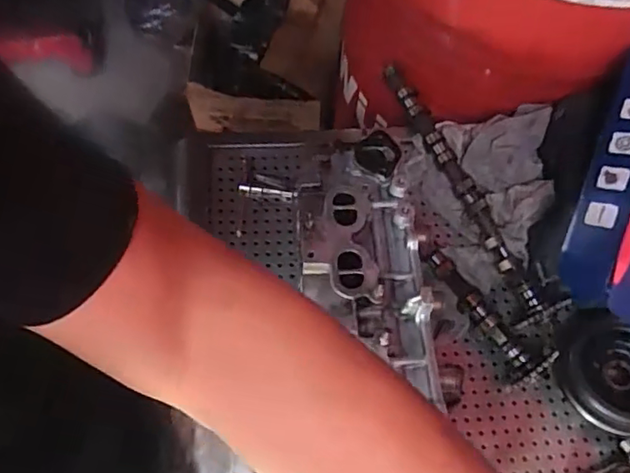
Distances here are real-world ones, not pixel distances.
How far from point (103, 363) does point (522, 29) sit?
2.175 feet

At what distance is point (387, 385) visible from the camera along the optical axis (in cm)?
26.8

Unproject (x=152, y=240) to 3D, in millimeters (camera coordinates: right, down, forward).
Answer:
(-69, 2, 236)

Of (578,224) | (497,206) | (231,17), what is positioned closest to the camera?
(578,224)

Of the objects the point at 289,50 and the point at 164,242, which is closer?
the point at 164,242

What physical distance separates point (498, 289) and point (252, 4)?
1025 mm

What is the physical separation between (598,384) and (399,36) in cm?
55.0

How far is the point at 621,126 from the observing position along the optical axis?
64.0cm

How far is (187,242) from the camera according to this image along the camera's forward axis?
0.250 meters

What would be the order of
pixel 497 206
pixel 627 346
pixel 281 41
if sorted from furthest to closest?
pixel 281 41, pixel 497 206, pixel 627 346

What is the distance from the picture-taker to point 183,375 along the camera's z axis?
0.262 metres

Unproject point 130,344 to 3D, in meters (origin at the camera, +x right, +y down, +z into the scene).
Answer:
(-0.083, 0.049, 0.254)

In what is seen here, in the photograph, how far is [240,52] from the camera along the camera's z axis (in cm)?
150.0

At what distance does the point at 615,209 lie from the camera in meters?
0.599

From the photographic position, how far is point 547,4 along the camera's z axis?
657mm

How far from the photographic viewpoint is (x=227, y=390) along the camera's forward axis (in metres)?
0.262

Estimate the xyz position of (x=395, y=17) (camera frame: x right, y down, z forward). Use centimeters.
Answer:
(11.6, -31.4, 80.8)

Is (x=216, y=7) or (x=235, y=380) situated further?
(x=216, y=7)

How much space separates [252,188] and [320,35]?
732 millimetres

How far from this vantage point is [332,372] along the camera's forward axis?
26.2 centimetres

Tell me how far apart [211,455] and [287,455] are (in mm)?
397

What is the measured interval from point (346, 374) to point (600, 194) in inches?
18.66

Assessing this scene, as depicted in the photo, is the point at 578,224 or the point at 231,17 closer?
the point at 578,224
